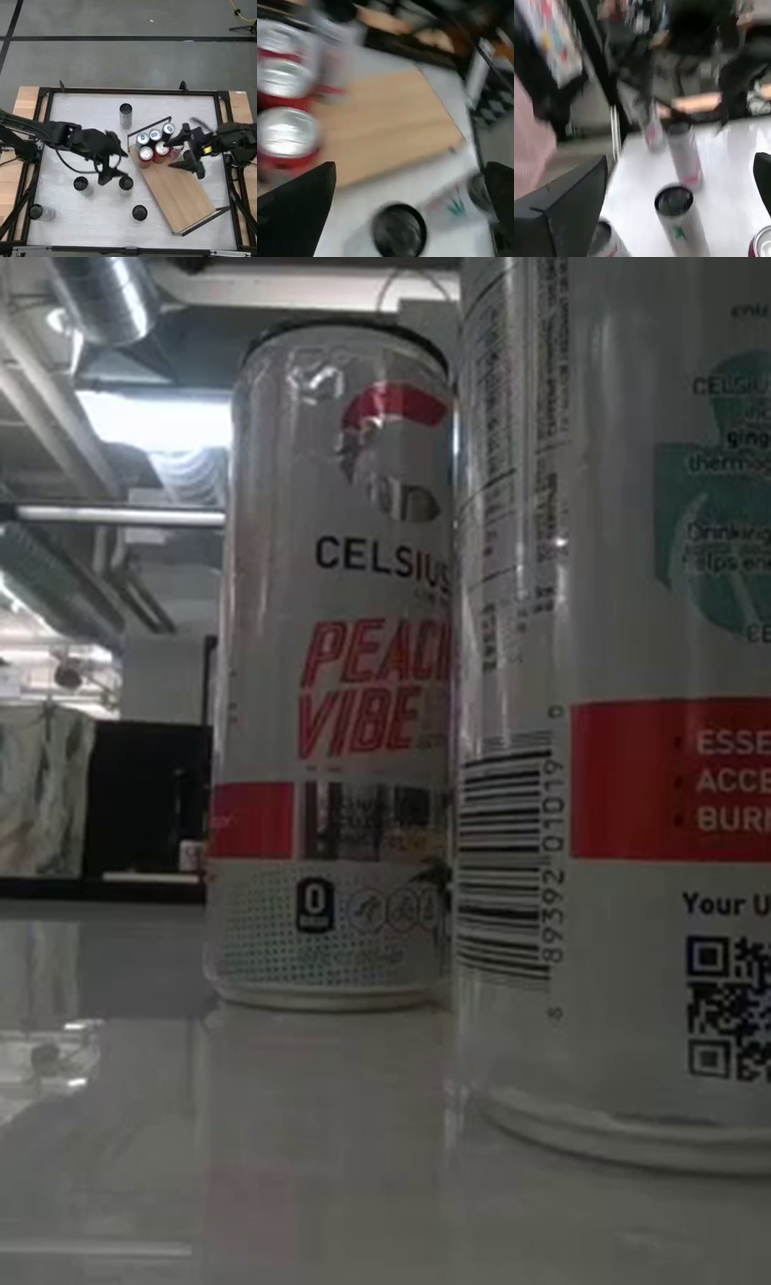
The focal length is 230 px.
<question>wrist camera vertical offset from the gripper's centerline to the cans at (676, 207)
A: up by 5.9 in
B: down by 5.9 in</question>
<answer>B</answer>
